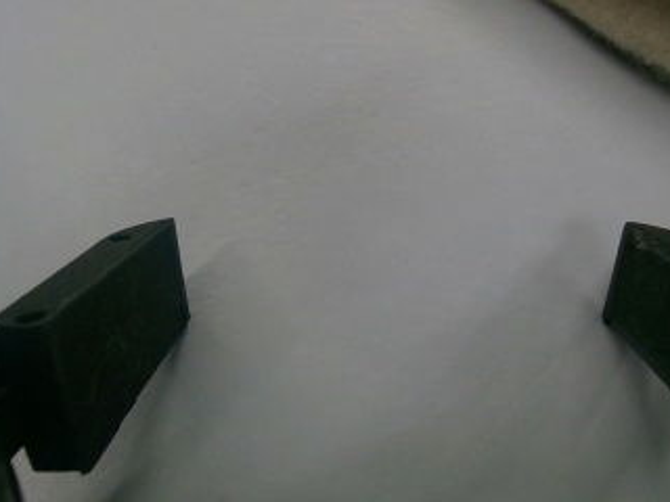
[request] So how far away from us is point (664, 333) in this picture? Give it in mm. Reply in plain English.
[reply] 72 mm, roughly.
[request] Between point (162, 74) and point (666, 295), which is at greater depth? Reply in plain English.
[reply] That would be point (162, 74).
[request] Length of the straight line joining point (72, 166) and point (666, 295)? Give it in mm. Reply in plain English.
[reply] approx 134 mm
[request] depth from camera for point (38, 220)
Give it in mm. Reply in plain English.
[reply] Depth: 114 mm.
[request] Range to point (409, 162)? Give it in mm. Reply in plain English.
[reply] Point (409, 162) sits about 116 mm away.
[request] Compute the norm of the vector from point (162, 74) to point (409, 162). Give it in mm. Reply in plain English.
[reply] Around 75 mm.
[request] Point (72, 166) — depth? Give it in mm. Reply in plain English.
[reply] Roughly 120 mm from the viewpoint.
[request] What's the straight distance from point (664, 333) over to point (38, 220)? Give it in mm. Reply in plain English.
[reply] It's about 134 mm.
